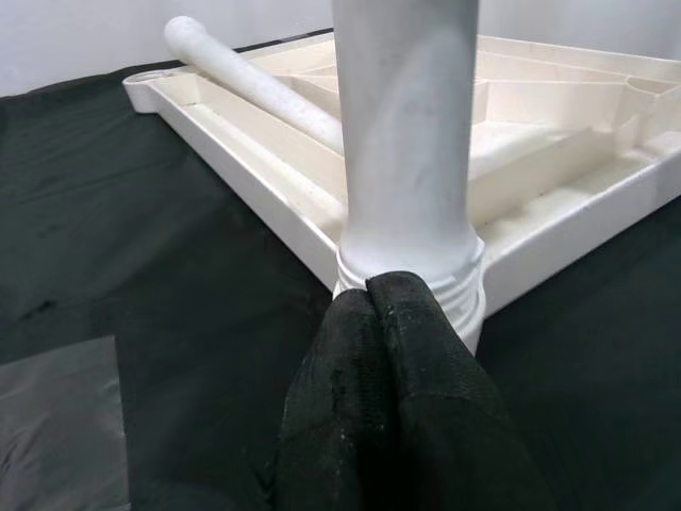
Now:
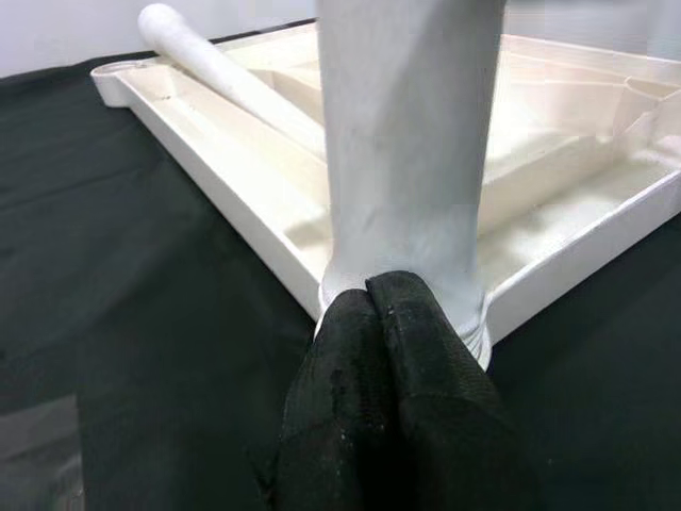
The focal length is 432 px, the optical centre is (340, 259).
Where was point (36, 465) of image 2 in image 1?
[84, 384]
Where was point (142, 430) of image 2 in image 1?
[168, 361]
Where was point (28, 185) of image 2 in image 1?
[71, 174]
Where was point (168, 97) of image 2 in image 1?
[194, 102]
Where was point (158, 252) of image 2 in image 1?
[183, 227]
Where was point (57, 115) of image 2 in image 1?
[96, 117]
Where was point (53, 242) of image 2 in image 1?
[94, 219]
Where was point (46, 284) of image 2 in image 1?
[88, 252]
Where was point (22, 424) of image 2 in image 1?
[72, 354]
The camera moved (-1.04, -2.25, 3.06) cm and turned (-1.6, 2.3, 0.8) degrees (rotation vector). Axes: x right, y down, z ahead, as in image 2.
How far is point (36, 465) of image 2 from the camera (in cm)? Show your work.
Same point in image 1: (84, 384)
Lens distortion: small
Corrected for the turn = (84, 384) rotated by (1.6, -2.3, -0.8) degrees = (64, 378)
Disparity in y = 378 - 465 = -87 px
Pixels from centre = 378 - 259 = 119 px
Depth = (focal length * move down - pixels from centre * move ahead) / disparity = (432 * (-2.25) - 119 * 3.06) / (-87) = (-972 - 364.14) / (-87) = -1336.14 / (-87) = 15.4 cm
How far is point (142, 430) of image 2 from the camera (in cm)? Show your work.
Same point in image 1: (168, 361)
Lens distortion: small
Corrected for the turn = (168, 361) rotated by (1.6, -2.3, -0.8) degrees = (150, 352)
Disparity in y = 352 - 430 = -78 px
Pixels from centre = 352 - 259 = 93 px
Depth = (focal length * move down - pixels from centre * move ahead) / disparity = (432 * (-2.25) - 93 * 3.06) / (-78) = (-972 - 284.58) / (-78) = -1256.58 / (-78) = 16.1 cm
